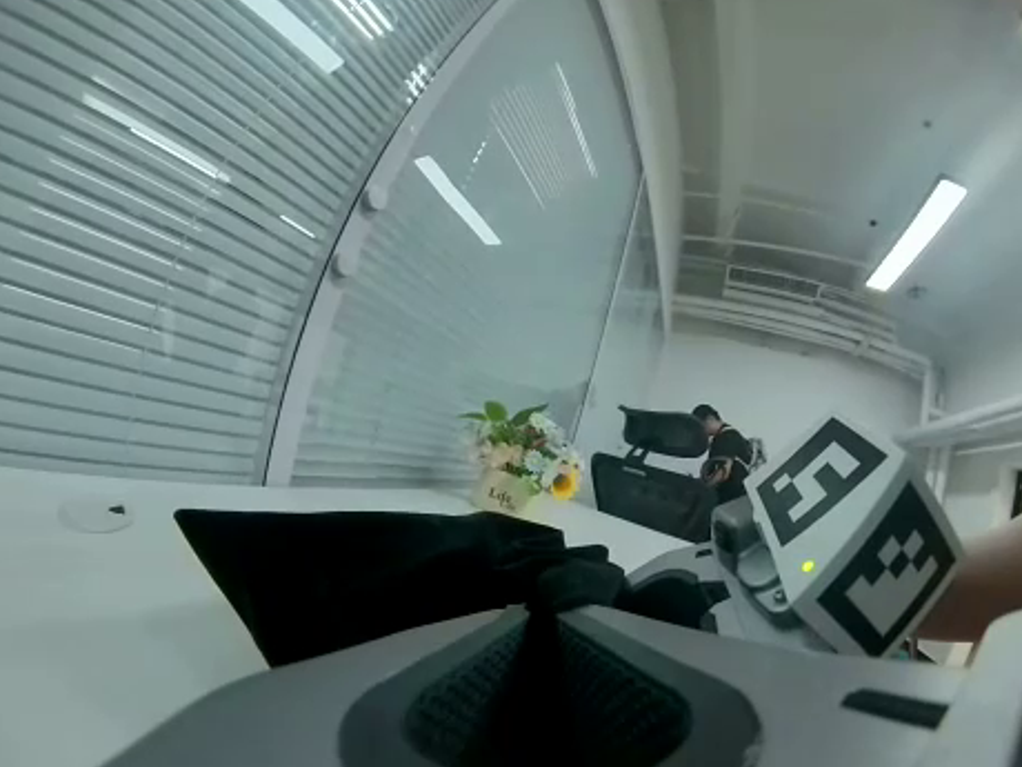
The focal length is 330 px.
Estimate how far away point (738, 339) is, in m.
3.10
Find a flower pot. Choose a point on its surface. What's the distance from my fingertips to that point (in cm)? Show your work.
Where the fingertips would meet: pixel (553, 587), depth ≈ 11.0 cm
Flower pot: pixel (505, 494), depth ≈ 56.2 cm
Ahead = object depth − fingertip depth = 56.2 − 11.0 = 45.2 cm
Right of the fingertips ≈ -5.1 cm
Down from the fingertips ≈ 5.0 cm
Distance = √(ahead² + right² + down²) = √(45.2² + (-5.1)² + 5.0²) = 45.8 cm
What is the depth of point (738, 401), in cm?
305.0
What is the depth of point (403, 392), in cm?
52.0
